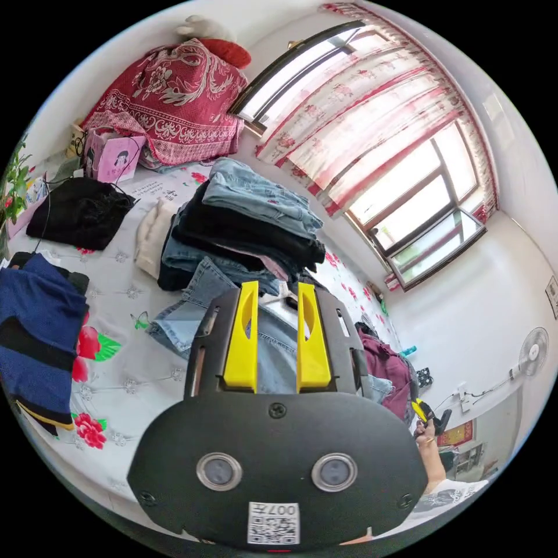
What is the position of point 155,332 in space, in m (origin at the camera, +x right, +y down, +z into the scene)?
(-0.297, 0.116, 0.309)

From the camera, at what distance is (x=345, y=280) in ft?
4.846

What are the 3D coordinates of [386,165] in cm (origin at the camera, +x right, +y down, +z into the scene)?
(96.1, -108.2, 107.3)

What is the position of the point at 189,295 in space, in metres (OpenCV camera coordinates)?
(-0.231, 0.030, 0.372)

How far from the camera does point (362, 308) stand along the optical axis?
4.588 feet

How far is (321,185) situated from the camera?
1.320m

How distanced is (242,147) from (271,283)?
137.7 centimetres

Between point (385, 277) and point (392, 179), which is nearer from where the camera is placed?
point (392, 179)

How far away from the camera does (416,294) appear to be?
172.3cm

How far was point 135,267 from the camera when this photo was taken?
348 millimetres

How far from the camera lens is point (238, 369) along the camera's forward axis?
2.56 inches

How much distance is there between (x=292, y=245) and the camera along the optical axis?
1.325 feet

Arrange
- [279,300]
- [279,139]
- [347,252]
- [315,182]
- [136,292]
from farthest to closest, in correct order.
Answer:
1. [347,252]
2. [315,182]
3. [279,139]
4. [279,300]
5. [136,292]

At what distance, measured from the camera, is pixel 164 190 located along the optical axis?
56.4cm

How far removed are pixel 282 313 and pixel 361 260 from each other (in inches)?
63.47

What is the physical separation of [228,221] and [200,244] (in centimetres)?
9.5

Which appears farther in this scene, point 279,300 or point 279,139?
point 279,139

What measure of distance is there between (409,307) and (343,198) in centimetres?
162.6

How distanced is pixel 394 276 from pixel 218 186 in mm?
2287

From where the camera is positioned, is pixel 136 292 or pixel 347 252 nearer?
pixel 136 292

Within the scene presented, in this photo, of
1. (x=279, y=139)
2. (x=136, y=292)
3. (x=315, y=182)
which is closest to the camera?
(x=136, y=292)

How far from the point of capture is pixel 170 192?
1.929ft

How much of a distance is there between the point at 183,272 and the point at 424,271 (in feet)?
7.557
